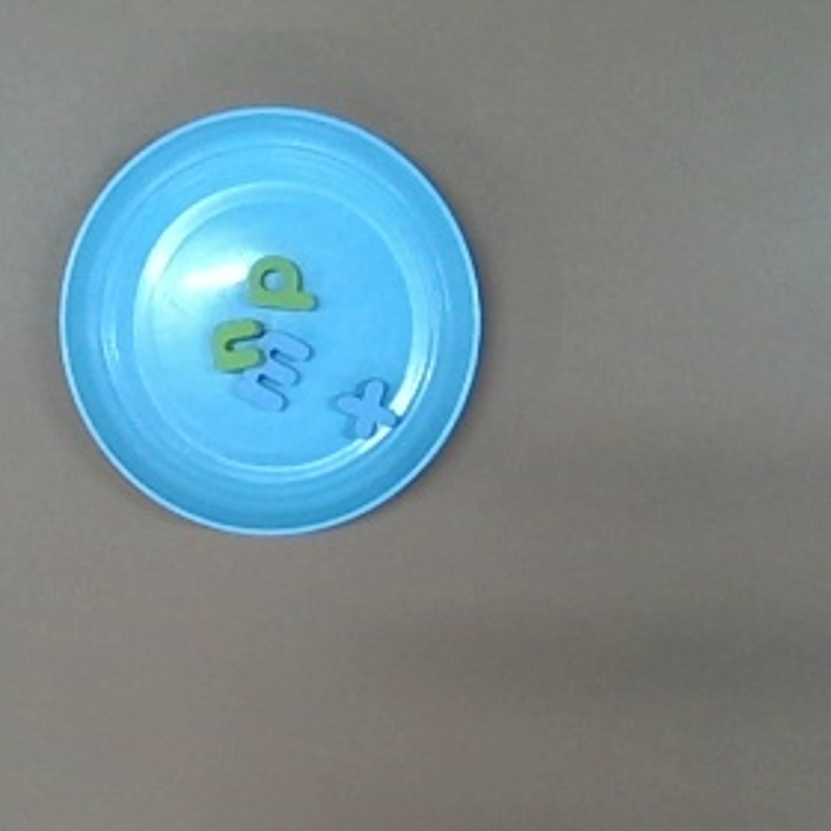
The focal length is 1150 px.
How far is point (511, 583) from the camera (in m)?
0.593
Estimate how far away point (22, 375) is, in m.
0.579
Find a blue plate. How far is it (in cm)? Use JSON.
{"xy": [161, 411], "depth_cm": 57.2}
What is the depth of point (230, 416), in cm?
57.3
